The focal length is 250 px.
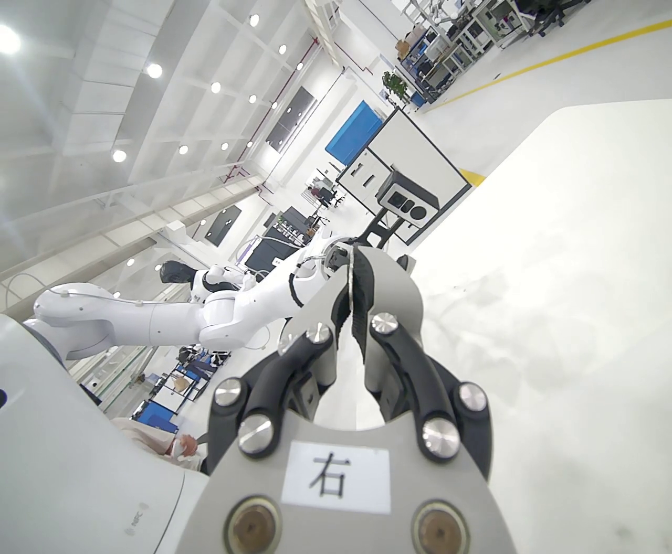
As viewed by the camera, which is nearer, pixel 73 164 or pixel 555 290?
pixel 555 290

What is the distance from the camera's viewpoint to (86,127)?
2.842 m

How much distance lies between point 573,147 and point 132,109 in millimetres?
4742

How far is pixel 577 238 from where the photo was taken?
0.883ft

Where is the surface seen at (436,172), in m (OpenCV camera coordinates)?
(0.711, -0.695, 1.875)

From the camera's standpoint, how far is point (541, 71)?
2255 millimetres

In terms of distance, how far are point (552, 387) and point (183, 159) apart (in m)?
5.880

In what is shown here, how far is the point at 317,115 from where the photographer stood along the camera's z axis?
5.718 m

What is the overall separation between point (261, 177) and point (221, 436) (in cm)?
666.0

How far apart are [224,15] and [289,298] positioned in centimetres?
500.2

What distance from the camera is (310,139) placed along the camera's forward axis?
19.142ft

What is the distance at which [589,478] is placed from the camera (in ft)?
0.496

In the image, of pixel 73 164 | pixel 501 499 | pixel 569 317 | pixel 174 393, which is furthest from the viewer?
pixel 174 393

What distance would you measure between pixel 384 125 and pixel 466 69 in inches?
173.30

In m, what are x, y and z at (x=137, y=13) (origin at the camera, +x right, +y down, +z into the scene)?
(-2.304, -2.819, 2.459)

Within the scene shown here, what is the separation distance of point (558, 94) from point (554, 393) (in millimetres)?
2554

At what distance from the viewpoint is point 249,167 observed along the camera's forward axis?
5.998 meters

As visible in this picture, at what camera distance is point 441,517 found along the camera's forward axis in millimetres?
48

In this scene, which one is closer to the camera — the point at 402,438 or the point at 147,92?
the point at 402,438

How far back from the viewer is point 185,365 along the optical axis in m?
4.314

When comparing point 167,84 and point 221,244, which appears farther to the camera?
point 221,244

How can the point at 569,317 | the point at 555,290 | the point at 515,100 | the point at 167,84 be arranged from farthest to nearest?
the point at 167,84
the point at 515,100
the point at 555,290
the point at 569,317

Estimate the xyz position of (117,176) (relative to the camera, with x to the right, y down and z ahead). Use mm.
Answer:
(-3499, -1379, 3669)
